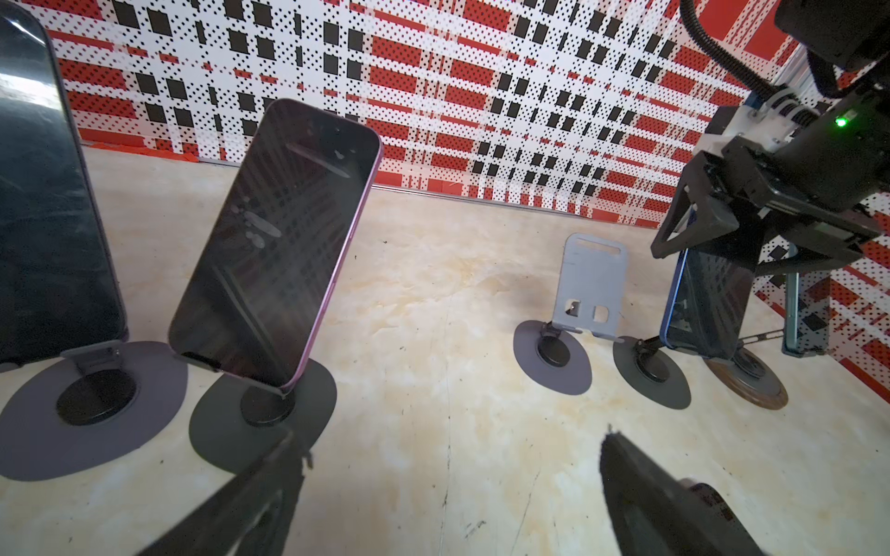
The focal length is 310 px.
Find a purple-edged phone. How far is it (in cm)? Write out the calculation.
Position in the image: (245, 323)
Edges: (227, 372), (324, 111)
Span in the image = sqrt((324 - 227)^2 + (372 - 111)^2) = 278 px
Physical span ≈ 14.5 cm
Depth = focal length * physical span / span in the image = 310 * 14.5 / 278 = 16.2 cm
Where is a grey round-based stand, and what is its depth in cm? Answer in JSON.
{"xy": [230, 443], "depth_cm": 19.5}
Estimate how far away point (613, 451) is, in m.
0.088
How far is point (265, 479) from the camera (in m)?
0.077
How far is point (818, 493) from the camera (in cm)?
27.9
